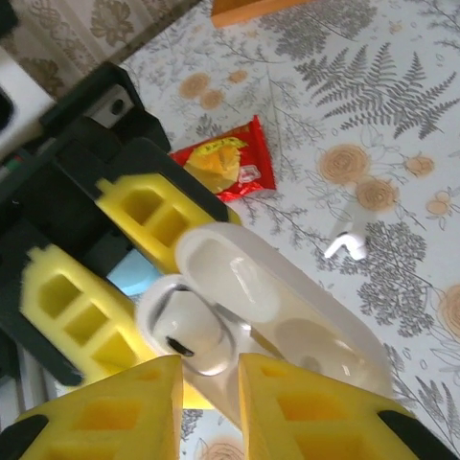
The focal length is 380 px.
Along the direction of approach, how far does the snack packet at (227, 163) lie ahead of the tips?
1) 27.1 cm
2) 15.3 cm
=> 1)
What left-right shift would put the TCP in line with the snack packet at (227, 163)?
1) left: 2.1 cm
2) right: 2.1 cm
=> 2)
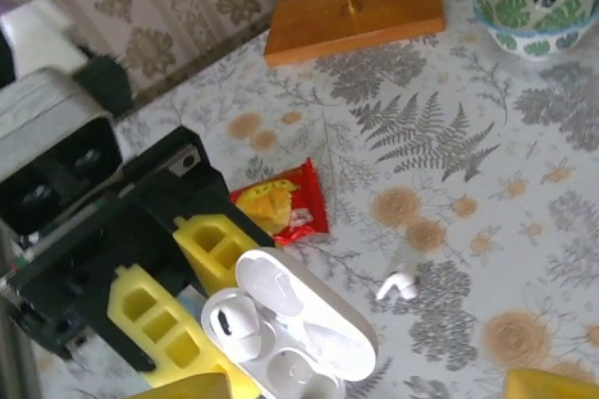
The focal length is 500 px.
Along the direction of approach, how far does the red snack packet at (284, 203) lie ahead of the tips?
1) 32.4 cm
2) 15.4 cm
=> 1)
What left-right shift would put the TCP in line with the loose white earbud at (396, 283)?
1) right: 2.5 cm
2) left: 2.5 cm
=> 1)
